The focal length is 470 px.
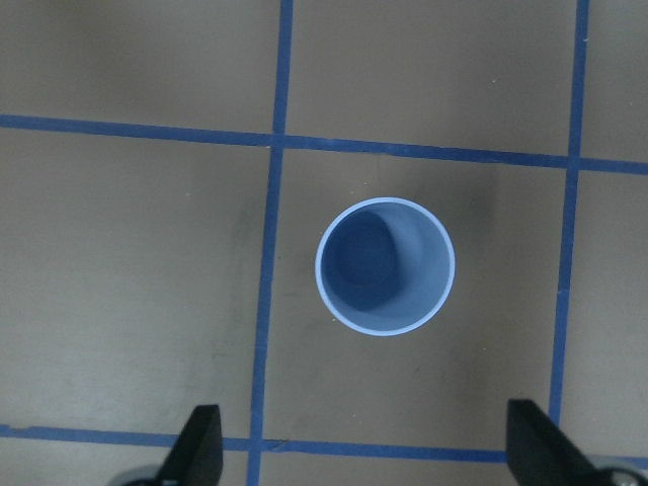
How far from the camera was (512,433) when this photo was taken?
140 millimetres

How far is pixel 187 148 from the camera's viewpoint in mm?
363

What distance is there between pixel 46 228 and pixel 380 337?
0.272 m

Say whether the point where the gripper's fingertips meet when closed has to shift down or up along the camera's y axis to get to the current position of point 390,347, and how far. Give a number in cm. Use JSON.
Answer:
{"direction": "down", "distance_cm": 2.5}

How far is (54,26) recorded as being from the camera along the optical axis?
358mm

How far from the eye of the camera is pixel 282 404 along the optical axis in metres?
0.370

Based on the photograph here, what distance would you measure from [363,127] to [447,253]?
143mm

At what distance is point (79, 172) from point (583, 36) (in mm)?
409

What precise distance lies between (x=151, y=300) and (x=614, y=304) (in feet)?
1.205

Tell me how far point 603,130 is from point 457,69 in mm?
128

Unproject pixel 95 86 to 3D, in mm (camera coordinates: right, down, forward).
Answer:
(-177, -120, 360)

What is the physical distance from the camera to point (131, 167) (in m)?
0.362

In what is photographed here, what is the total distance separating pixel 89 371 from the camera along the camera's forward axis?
364 mm

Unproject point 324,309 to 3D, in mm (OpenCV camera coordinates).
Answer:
(-1, 52, 370)

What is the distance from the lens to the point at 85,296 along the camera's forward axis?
363 mm

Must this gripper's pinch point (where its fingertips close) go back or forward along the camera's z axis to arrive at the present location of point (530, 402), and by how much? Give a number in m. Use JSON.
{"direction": "back", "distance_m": 0.020}

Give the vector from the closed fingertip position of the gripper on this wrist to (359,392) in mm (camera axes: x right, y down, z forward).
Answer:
(15, 60, 212)

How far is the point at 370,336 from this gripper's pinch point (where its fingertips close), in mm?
214

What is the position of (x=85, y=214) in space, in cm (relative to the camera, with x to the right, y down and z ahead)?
(-18.5, -2.2, 36.1)

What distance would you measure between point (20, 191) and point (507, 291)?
387 mm

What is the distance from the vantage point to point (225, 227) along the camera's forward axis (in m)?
0.365

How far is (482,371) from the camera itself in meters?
0.375
